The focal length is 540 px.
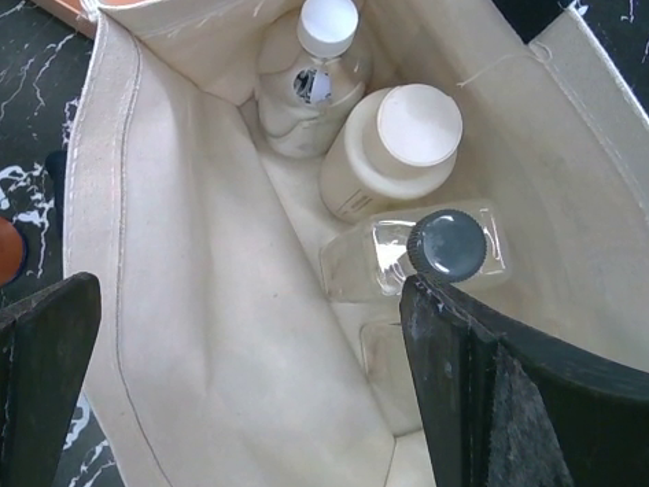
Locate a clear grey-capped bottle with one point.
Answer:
(446,247)

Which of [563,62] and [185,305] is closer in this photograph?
[563,62]

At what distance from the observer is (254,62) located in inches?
14.00

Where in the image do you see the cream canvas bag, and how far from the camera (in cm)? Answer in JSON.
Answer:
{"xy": [184, 340], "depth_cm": 27.0}

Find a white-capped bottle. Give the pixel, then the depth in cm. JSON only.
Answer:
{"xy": [308, 73], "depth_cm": 31.7}

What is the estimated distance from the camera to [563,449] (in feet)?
0.243

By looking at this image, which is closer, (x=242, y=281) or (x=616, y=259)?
(x=616, y=259)

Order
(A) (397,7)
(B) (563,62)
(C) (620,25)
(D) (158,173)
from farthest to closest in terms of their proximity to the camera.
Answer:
(C) (620,25) > (A) (397,7) > (D) (158,173) > (B) (563,62)

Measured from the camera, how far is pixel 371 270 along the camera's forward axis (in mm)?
278

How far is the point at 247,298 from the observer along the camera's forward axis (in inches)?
14.32

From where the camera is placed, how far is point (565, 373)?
0.080m

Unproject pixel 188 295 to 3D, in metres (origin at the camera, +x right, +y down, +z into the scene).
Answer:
(-0.069, 0.026, 0.271)

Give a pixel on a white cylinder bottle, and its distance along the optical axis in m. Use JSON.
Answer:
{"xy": [398, 148], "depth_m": 0.288}

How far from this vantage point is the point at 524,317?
13.94 inches

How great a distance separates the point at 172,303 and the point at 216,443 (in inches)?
2.98

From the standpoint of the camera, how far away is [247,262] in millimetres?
373

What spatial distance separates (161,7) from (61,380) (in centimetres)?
14.4

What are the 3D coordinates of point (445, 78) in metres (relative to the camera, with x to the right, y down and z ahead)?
(0.066, -0.091, 0.299)

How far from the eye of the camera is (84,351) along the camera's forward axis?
0.431ft

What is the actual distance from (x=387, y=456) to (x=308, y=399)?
0.079 meters

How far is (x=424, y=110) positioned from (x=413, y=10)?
0.052 metres
